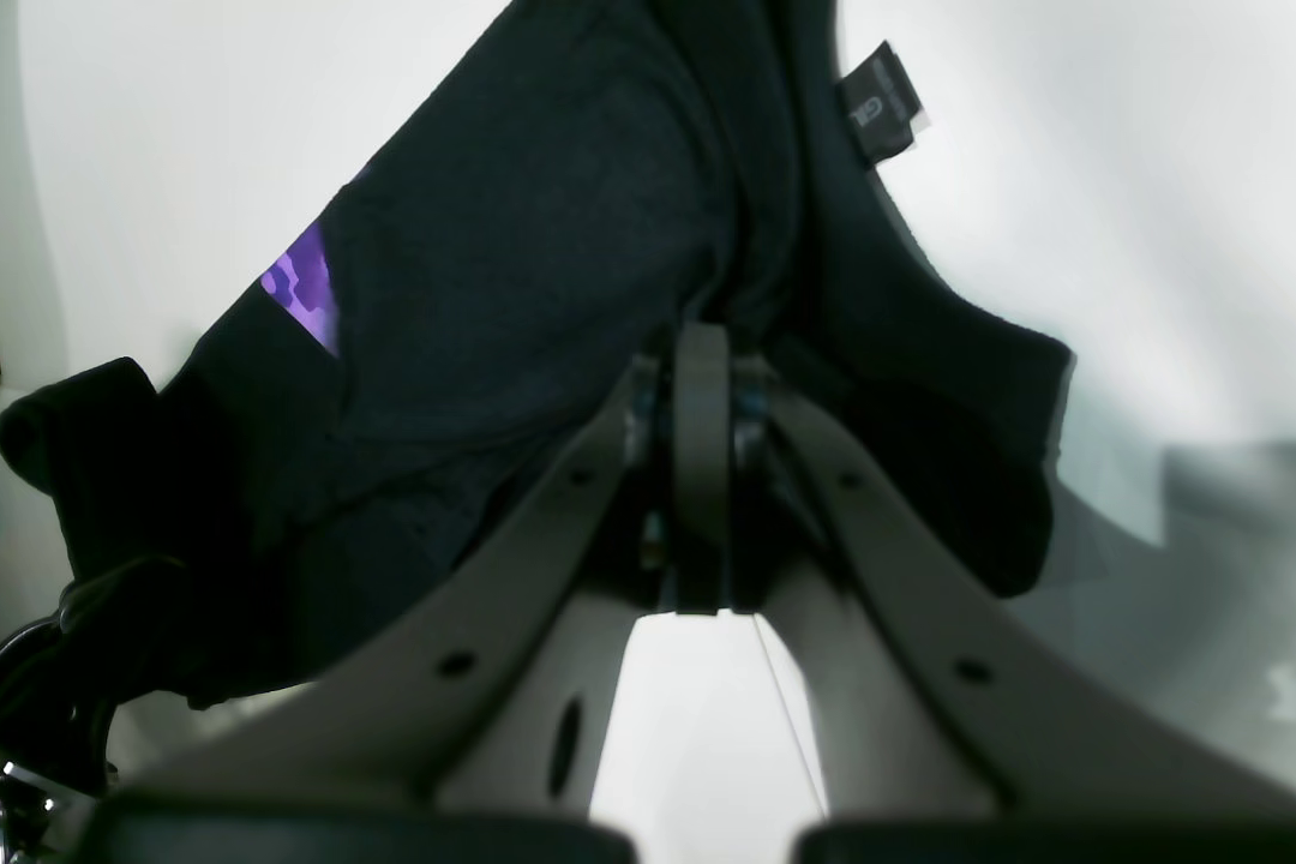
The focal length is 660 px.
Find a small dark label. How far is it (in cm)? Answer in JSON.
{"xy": [883, 101], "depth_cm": 17.4}
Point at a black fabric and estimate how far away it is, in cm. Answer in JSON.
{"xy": [517, 276], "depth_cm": 22.8}
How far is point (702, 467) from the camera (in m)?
0.10
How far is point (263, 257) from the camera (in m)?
0.31
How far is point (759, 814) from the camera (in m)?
0.23
